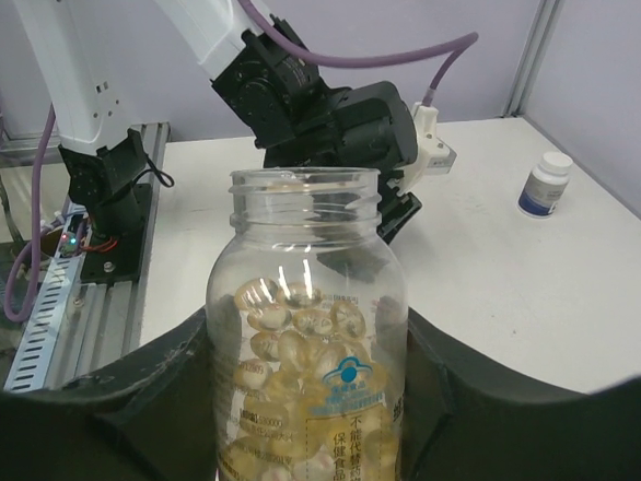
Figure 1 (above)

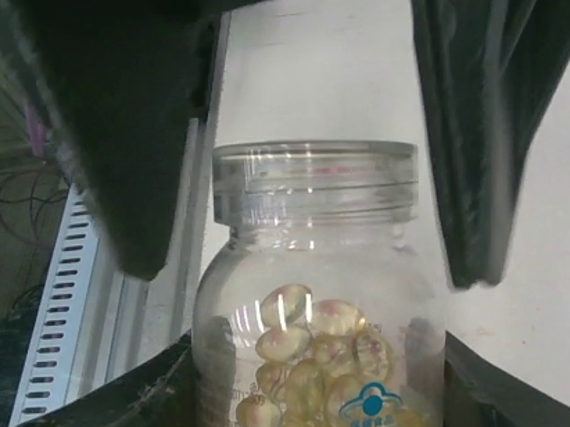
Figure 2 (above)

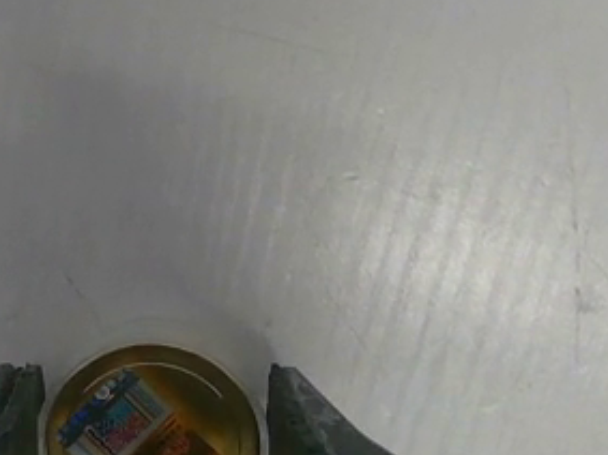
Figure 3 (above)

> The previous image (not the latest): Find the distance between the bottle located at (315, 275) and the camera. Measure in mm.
89 millimetres
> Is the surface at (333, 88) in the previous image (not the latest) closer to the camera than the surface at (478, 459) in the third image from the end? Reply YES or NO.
NO
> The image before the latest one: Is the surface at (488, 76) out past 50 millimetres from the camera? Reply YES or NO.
YES
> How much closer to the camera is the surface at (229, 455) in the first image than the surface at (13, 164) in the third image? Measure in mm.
45 millimetres
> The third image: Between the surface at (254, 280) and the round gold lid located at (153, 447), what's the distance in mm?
35 millimetres
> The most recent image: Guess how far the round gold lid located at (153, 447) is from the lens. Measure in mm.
133 millimetres
